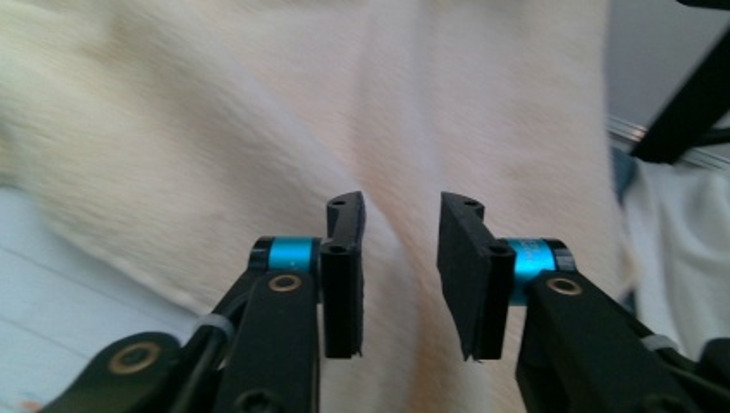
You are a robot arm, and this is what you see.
Relative to the camera, is the spot at pixel [117, 214] farther off than the spot at pixel [38, 26]?
no

the depth at the spot at pixel [472, 179]? Measure in cm. Digits only.
19.3

How far away does the spot at pixel [412, 372] sit from the point where this was shot? Measure in cm. Digits only.
12.3

Range to the spot at pixel [498, 281]? Measure in cm. Digits only.
7.6

I need the depth offset of the spot at pixel [19, 195] relative to the spot at pixel [222, 334], please. Measure in cm. Digits only.
8.4

